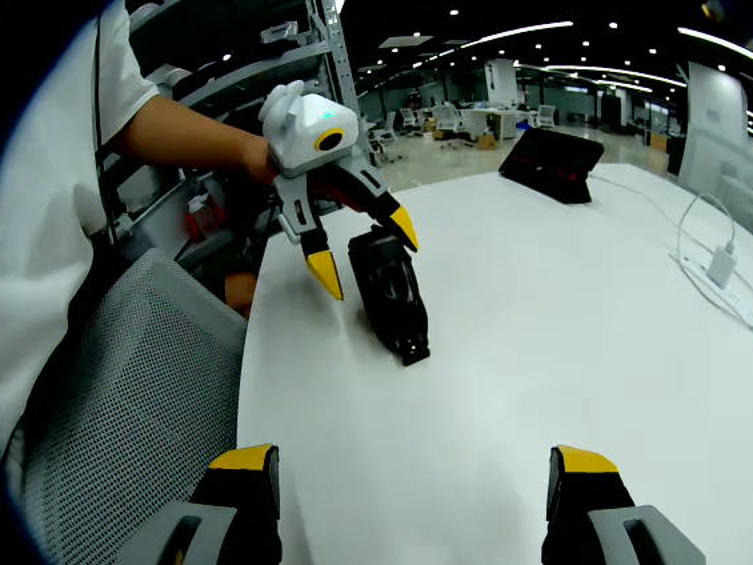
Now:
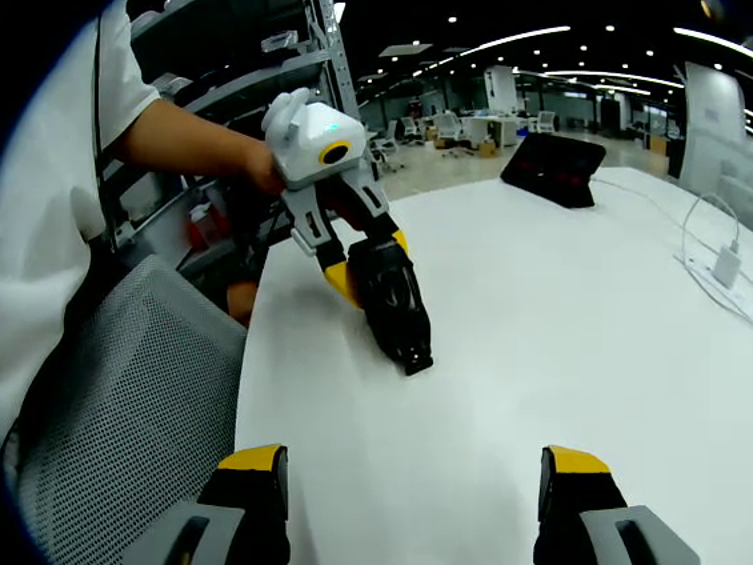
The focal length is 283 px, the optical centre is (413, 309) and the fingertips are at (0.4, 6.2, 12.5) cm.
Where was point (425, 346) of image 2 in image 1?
[422, 338]
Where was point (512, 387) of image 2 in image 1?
[507, 381]
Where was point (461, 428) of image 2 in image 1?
[457, 421]
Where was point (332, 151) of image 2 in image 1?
[327, 138]
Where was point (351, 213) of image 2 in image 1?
[351, 199]
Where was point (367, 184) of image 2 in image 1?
[362, 167]
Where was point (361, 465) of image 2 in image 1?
[358, 457]
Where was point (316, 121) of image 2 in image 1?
[312, 111]
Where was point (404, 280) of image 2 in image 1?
[403, 274]
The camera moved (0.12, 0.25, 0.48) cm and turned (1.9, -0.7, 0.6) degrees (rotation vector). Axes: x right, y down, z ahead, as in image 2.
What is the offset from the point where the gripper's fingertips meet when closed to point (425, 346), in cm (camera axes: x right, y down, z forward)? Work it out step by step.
In image 1: (422, 338)
Lens distortion: small
Without the rotation = (422, 338) rotated by (-1.9, 0.7, -0.6) degrees = (426, 347)
Parallax in x = 426 - 425 = 1 px, too small to triangulate
Estimated depth ≈ 21.8 cm
Right of the camera = (x - centre x) * depth / focal length = (425 - 413) * 21.8 / 283 = 0.9 cm
Down from the camera = (y - centre y) * depth / focal length = (346 - 309) * 21.8 / 283 = 2.9 cm
Offset = (right, down, depth) - fingertips = (0.9, 2.9, 21.8) - (0.4, 6.2, 12.5) = (0.5, -3.3, 9.3) cm
Would closing now pinch that exact spot? no
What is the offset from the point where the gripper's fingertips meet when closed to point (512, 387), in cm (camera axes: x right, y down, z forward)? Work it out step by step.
In image 1: (507, 381)
Lens distortion: small
Without the rotation = (507, 381) rotated by (-1.9, 0.7, -0.6) degrees = (513, 390)
Parallax in y = 390 - 387 = 3 px, too small to triangulate
Estimated depth ≈ 18.9 cm
Right of the camera ≈ 7.1 cm
Down from the camera ≈ 5.6 cm
Offset = (right, down, depth) - fingertips = (7.1, 5.6, 18.9) - (0.4, 6.2, 12.5) = (6.7, -0.6, 6.4) cm
Would closing now pinch that exact spot? no
